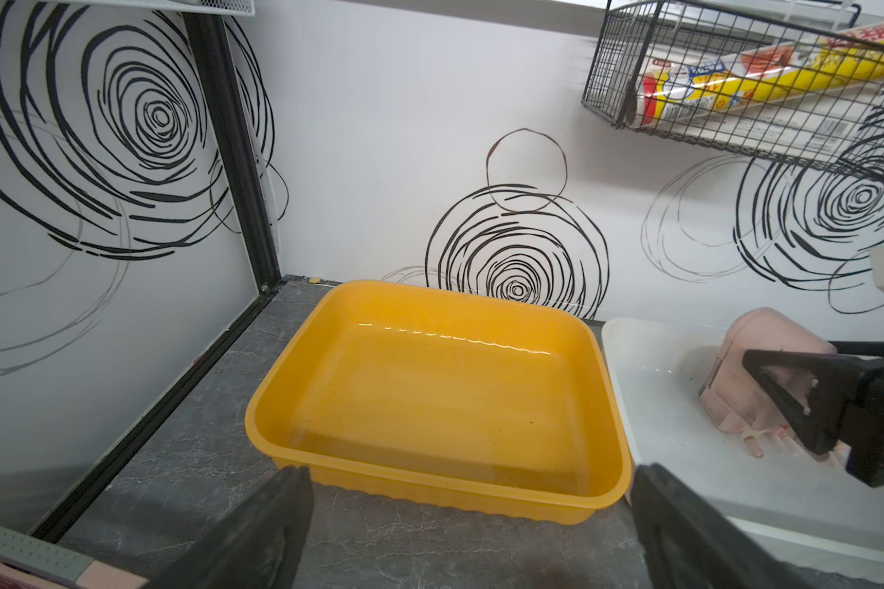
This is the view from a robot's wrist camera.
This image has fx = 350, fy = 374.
the yellow plastic tub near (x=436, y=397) depth along approach from the gripper tips ... 26 centimetres
the yellow plastic tub lateral position vs fingertips ... left: 4 centimetres
